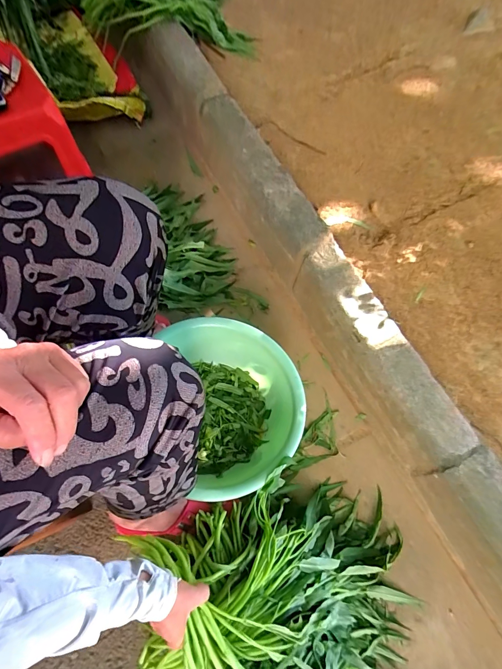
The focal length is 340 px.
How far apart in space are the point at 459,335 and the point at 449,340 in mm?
31

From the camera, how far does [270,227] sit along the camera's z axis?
0.851 metres

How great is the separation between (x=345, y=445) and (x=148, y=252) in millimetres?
568

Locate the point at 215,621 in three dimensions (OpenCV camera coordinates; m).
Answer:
(-0.050, 0.409, 0.403)

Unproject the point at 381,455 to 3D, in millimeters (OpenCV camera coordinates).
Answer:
(282, 273, 708)

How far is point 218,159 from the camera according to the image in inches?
38.24

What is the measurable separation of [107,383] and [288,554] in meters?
0.460

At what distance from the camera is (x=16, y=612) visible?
0.236 metres

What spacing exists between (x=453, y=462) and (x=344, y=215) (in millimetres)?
630

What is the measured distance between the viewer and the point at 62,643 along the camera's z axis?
25.6cm

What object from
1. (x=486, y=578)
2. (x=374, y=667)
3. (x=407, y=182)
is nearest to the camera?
(x=374, y=667)

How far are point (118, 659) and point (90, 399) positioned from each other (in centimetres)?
56.8

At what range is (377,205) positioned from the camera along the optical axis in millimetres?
929

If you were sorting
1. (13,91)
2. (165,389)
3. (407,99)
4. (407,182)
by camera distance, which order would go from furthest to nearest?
(407,99) → (407,182) → (13,91) → (165,389)

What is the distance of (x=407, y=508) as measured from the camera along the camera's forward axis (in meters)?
0.659

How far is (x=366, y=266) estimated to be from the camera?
0.858 metres

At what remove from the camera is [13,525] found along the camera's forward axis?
237 millimetres

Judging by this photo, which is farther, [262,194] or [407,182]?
[407,182]

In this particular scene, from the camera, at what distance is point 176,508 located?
553 mm

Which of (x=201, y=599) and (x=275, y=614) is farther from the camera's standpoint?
(x=275, y=614)

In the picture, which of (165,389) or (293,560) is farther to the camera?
(293,560)

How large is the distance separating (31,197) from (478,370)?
2.763ft

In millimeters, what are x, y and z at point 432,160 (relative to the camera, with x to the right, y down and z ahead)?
(480, -440, 1039)
